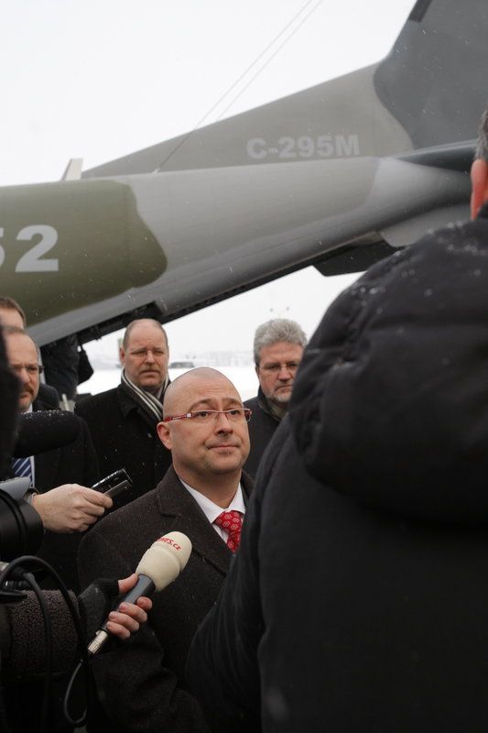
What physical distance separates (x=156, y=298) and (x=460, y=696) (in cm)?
623

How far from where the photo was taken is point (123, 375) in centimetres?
371

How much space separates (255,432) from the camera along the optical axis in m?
3.62

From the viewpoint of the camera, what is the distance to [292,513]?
861 mm

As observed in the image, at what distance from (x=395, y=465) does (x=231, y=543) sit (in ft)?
4.83

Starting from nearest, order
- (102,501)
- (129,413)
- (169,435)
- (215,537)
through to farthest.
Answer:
(102,501)
(215,537)
(169,435)
(129,413)

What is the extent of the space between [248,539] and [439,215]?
22.8ft

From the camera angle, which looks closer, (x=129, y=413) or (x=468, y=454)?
(x=468, y=454)

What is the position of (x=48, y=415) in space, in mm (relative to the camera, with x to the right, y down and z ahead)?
(-404, 101, 1598)

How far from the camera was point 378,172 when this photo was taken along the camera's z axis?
23.5 feet

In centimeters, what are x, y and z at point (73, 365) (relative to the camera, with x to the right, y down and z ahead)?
(-149, -1, 675)

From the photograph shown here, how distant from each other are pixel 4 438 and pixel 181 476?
5.19ft

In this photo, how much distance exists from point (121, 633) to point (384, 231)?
20.5ft

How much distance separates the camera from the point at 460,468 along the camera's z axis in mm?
702

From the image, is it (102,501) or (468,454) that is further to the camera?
(102,501)

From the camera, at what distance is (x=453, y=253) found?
0.75 m

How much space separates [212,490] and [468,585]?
1.52 meters

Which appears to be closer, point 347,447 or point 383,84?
point 347,447

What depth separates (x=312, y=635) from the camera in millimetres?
823

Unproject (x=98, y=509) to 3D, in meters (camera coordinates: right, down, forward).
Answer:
(-0.33, 0.32, 1.74)

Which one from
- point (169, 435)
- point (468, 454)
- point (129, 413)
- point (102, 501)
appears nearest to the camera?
point (468, 454)

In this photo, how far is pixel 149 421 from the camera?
346cm

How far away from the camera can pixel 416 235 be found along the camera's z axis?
732cm
